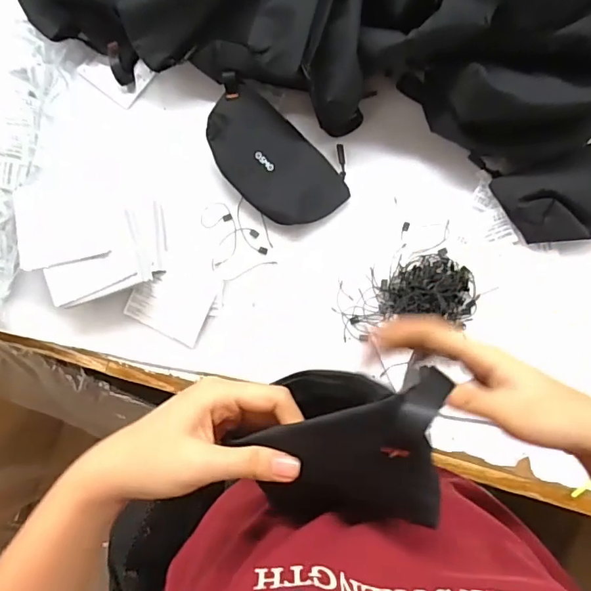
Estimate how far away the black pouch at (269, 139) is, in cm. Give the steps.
Edges: (223, 76), (350, 197)
Physical size ~ 20.6 cm
Size in the image = sqrt((350 - 223)**2 + (197 - 76)**2) = 175 px
Focal length ~ 500 px
Depth = focal length * physical size / size in the image = 500 * 20.6 / 175 = 58.9 cm
